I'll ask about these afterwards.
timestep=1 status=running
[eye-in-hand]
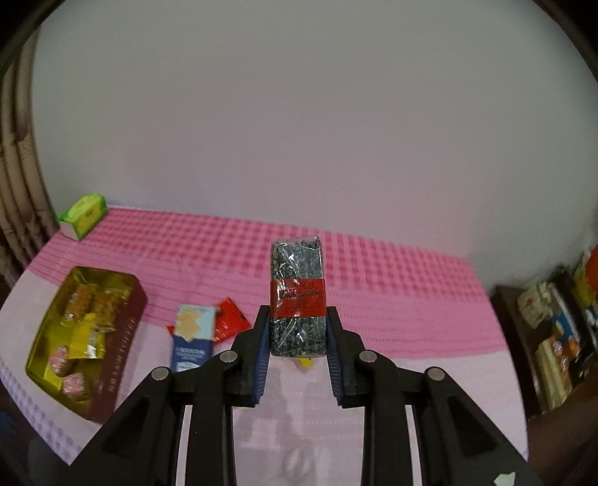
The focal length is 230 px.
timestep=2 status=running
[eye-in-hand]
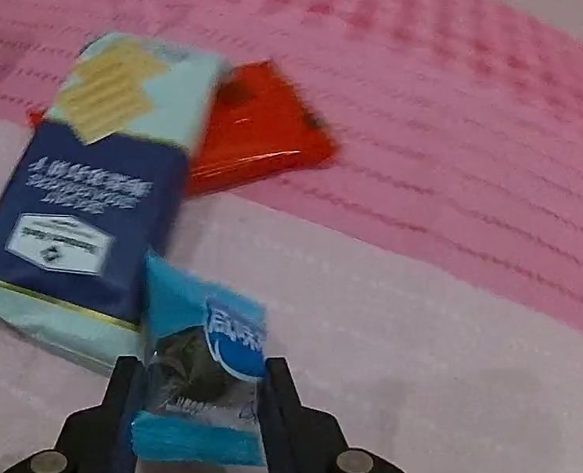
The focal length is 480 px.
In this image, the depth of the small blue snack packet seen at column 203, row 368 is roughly ten centimetres.
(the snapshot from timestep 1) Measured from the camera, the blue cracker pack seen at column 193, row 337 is twenty-seven centimetres away.
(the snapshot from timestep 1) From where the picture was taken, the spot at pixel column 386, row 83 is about thirty centimetres away.
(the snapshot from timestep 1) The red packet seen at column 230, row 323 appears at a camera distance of thirty-one centimetres.
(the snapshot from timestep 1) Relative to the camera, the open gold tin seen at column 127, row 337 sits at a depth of twenty-five centimetres.
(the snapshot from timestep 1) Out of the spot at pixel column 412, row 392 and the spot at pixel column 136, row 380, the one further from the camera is the spot at pixel column 136, row 380.
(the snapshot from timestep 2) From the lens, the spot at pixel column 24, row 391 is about twelve centimetres away.
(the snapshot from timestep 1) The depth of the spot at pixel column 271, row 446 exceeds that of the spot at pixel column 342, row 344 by eleven centimetres.
